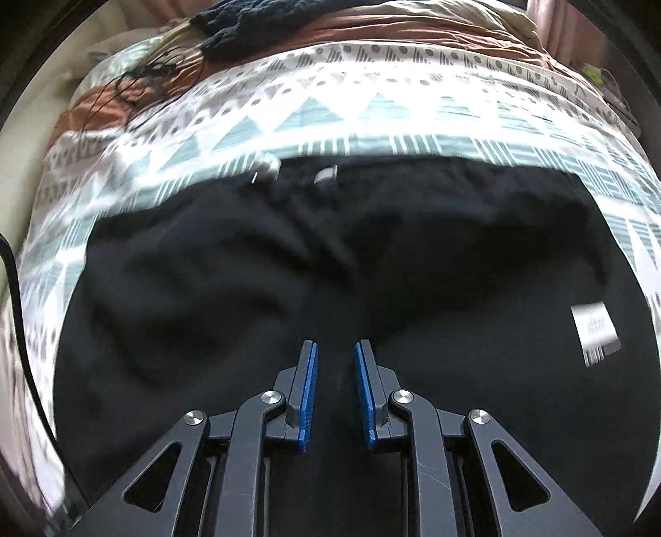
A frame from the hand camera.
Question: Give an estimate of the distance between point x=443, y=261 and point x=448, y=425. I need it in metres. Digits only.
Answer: 0.084

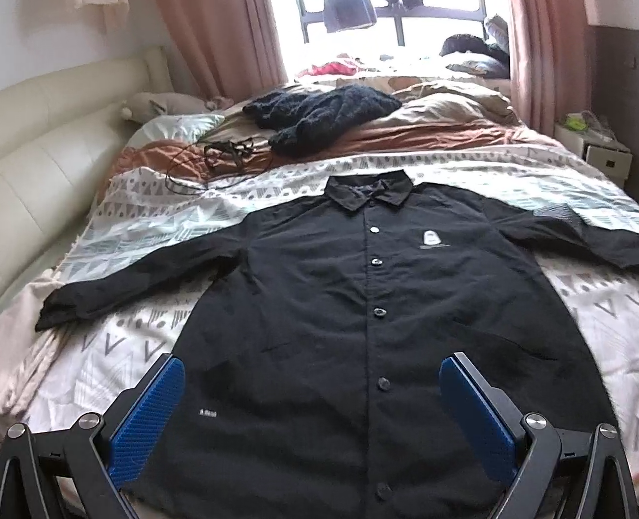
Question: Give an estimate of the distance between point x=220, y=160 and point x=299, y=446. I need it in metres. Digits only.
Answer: 0.957

